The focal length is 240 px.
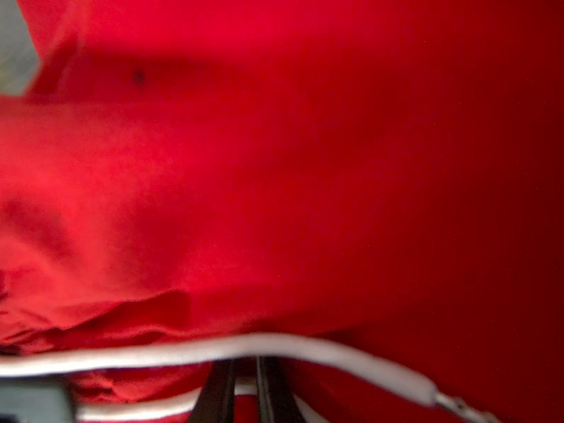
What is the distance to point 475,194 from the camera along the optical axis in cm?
7.0

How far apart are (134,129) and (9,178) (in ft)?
0.138

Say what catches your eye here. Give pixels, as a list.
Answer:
- drawstring (142, 353)

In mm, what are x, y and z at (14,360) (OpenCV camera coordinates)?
(-121, 63, 90)

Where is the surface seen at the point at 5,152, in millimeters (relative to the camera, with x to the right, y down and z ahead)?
(-79, -16, 57)

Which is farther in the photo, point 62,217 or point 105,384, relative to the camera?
point 105,384

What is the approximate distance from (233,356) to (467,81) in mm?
99

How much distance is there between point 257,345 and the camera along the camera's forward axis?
0.079 m

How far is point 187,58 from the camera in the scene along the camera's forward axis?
0.211ft

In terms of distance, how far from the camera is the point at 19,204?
0.202 feet

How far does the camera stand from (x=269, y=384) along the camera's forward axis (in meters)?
0.069

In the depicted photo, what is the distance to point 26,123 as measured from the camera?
57mm

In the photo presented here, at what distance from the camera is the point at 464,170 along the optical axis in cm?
7.0

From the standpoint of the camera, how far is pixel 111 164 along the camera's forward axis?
0.195ft

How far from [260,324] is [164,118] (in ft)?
0.227

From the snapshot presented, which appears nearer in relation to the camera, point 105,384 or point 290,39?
point 290,39

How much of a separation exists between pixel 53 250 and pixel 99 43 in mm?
62
